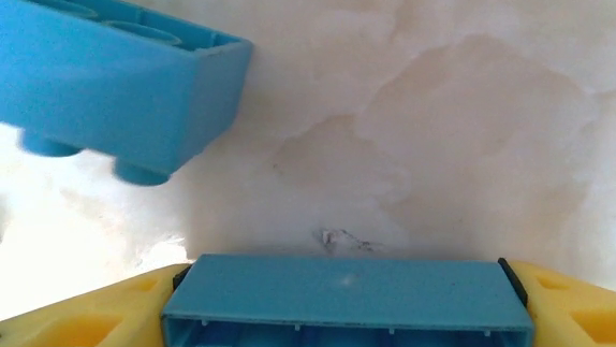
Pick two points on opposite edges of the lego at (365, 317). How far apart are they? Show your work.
Actual size ≈ 6.6 cm
Opposite edges: (163, 317), (529, 317)
Size in pixels = 529 − 163 = 366 px
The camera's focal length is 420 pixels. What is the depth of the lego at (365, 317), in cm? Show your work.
Depth = focal length × actual size ÷ size in pixels = 420 × 6.6 ÷ 366 = 7.6 cm
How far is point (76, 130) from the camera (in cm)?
6.2
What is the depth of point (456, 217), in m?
0.097
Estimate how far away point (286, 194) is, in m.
0.098
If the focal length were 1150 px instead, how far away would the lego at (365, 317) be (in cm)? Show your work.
Depth = focal length × actual size ÷ size in pixels = 1150 × 6.6 ÷ 366 = 20.7 cm
